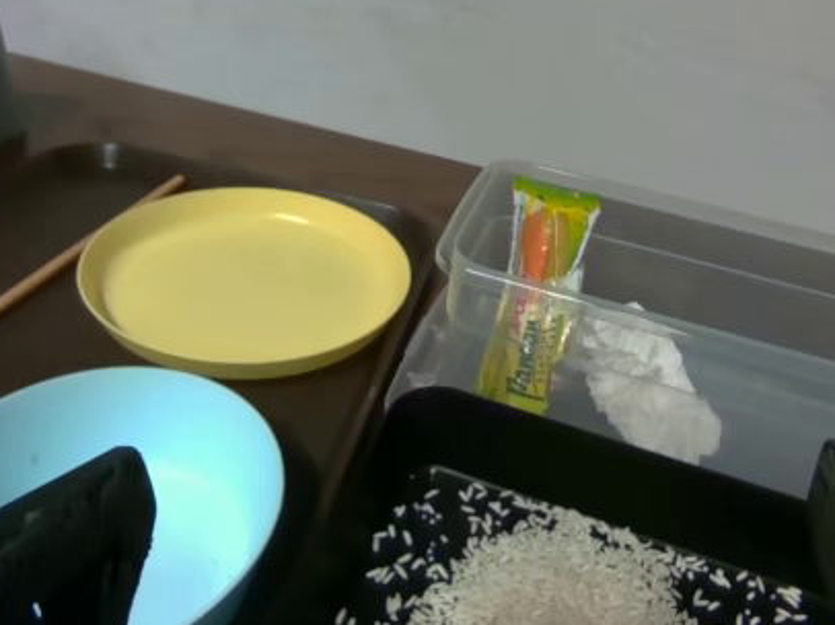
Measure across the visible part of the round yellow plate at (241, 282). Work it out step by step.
Real size ~ 18.0 cm
Edge pixels: (79, 282), (408, 282)
Size in pixels = 408 - 79 = 329 px
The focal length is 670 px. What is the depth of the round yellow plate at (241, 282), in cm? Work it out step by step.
Depth = focal length * real size / size in pixels = 670 * 18.0 / 329 = 36.7 cm
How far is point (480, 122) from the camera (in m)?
0.603
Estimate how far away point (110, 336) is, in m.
0.344
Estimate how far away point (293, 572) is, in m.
0.223
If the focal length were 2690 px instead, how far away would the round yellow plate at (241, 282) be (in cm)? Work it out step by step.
Depth = focal length * real size / size in pixels = 2690 * 18.0 / 329 = 147.2 cm
